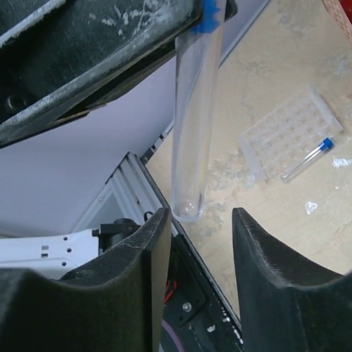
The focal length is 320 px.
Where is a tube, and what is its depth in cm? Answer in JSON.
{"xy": [196, 110], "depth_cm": 9.7}
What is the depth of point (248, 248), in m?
0.097
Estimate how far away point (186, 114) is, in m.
0.098
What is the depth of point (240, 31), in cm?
64.8
